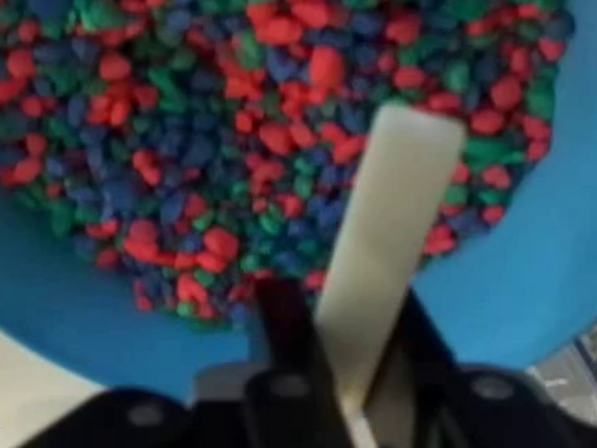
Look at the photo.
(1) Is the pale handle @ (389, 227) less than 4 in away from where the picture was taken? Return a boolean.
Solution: False
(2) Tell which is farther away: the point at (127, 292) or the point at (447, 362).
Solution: The point at (127, 292).
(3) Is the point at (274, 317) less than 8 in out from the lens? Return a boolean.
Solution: True
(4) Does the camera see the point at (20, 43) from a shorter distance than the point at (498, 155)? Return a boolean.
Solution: True
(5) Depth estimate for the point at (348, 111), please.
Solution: 10 in.
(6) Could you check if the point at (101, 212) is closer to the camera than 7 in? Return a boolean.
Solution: False
